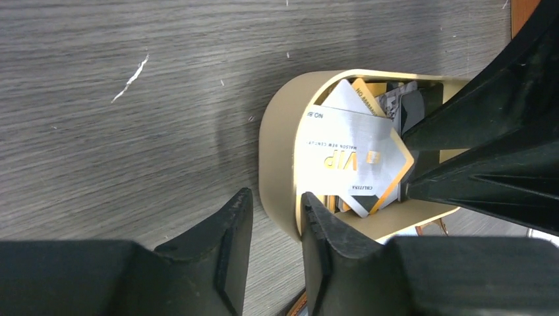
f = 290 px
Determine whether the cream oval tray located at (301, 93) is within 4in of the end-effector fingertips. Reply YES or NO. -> YES
